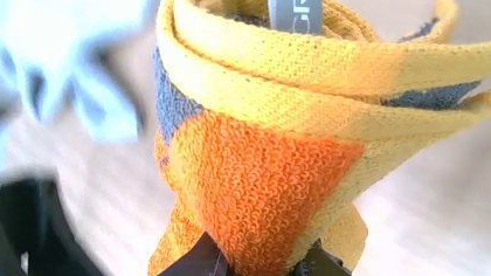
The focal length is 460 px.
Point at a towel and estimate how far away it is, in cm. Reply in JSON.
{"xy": [282, 123], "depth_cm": 7.8}
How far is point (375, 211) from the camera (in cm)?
27.3
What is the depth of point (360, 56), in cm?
7.5
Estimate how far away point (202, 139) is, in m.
0.09
